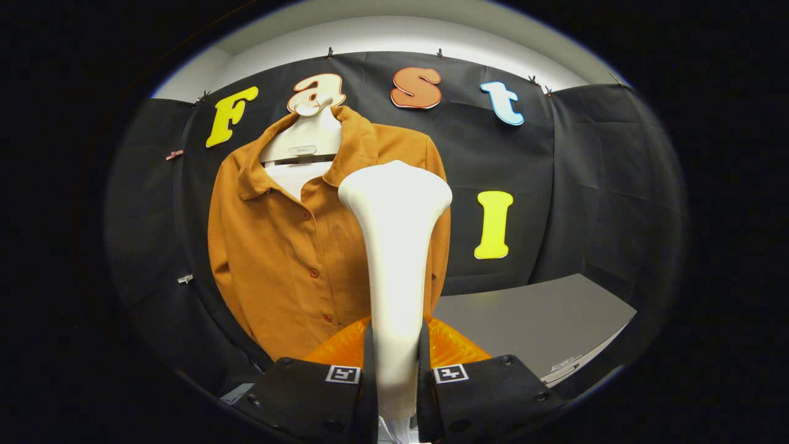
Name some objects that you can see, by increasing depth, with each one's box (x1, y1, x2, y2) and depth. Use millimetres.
- white clothes hanger: [260, 94, 341, 168], 269 mm
- brown button-up shirt: [208, 106, 450, 360], 287 mm
- yellow letter I: [475, 191, 513, 259], 763 mm

